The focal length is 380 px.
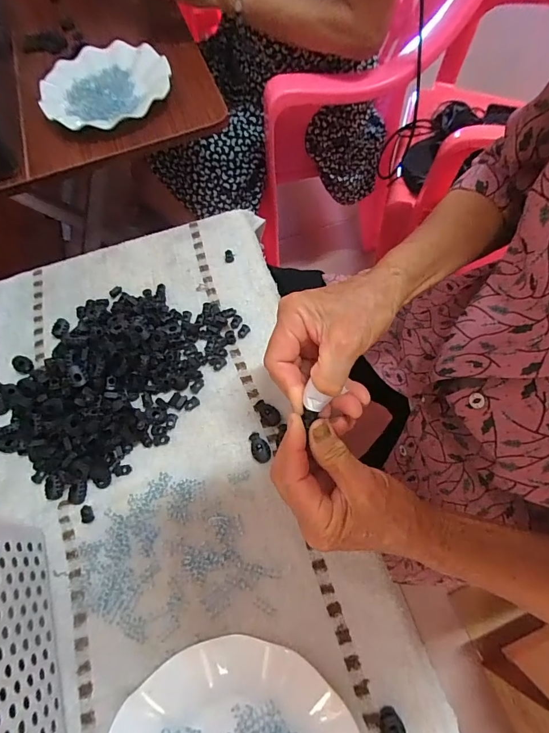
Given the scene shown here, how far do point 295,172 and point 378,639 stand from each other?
767 millimetres

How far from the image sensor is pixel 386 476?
0.891 ft

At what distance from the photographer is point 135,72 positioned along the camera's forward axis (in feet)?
1.825

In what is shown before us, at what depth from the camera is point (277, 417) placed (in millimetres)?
374

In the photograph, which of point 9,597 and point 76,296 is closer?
point 9,597

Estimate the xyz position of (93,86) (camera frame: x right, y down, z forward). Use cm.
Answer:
(-26.9, -41.7, 56.4)

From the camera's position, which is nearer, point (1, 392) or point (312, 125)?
point (1, 392)

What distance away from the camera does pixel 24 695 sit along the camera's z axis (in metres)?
0.263

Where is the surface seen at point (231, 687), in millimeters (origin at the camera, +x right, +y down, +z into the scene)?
(-32, 241, 291)

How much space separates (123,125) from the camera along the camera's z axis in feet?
1.700

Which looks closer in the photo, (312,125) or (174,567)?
(174,567)

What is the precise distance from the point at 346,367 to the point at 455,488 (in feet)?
0.709

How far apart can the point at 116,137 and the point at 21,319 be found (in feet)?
0.904

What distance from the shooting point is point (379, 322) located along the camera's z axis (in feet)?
0.888

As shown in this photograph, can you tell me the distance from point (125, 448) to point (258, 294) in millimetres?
215

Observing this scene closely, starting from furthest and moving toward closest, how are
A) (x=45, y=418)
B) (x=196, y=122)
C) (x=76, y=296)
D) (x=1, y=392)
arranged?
(x=196, y=122) → (x=76, y=296) → (x=1, y=392) → (x=45, y=418)

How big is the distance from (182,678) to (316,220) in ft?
3.354

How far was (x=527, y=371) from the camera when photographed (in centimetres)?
27.8

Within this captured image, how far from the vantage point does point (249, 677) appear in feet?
0.954

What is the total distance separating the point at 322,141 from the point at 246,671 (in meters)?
0.782

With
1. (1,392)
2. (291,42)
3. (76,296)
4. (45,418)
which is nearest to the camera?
(45,418)

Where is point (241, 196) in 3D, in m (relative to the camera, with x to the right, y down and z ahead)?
(-0.065, -0.341, 0.763)

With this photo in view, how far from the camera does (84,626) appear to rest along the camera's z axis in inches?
12.65
